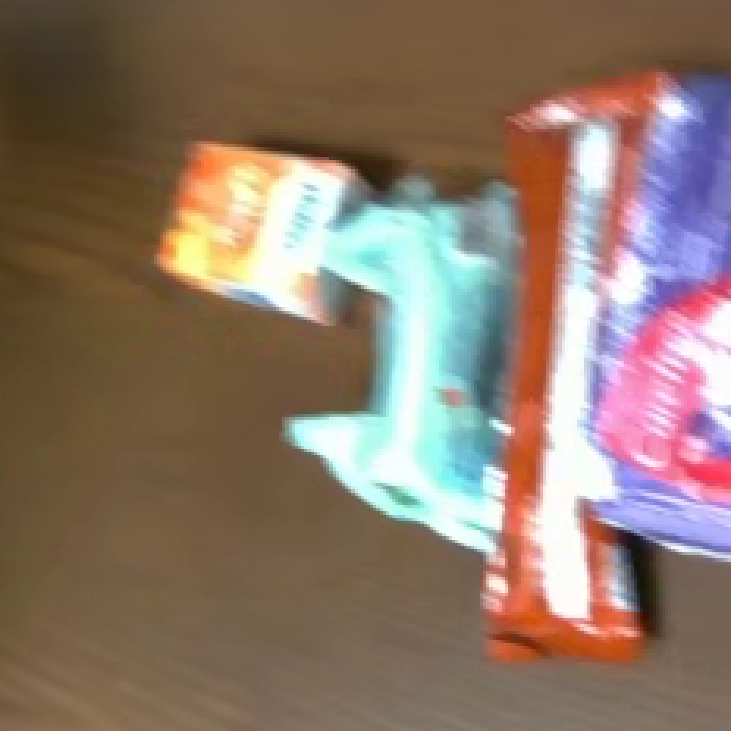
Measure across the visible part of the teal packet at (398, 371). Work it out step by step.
Actual span: about 11.2 cm
Opposite edges: (391, 517), (409, 179)
Apparent span = sqrt((409 - 391)^2 + (517 - 179)^2) = 338 px
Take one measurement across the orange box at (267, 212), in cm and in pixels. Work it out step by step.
Actual span: about 5.4 cm
Opposite edges: (244, 302), (282, 156)
Apparent span = sqrt((282 - 244)^2 + (302 - 156)^2) = 151 px
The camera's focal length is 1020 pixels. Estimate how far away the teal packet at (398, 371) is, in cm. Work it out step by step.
Depth = focal length * actual span / apparent span = 1020 * 11.2 / 338 = 33.8 cm
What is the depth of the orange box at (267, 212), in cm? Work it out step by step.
Depth = focal length * actual span / apparent span = 1020 * 5.4 / 151 = 36.5 cm
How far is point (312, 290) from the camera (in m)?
0.356
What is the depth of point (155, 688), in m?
0.397
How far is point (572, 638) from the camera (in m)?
0.300
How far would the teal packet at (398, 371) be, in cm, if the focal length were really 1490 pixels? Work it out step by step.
Depth = focal length * actual span / apparent span = 1490 * 11.2 / 338 = 49.4 cm
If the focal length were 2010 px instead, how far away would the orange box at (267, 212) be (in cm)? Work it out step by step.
Depth = focal length * actual span / apparent span = 2010 * 5.4 / 151 = 71.9 cm
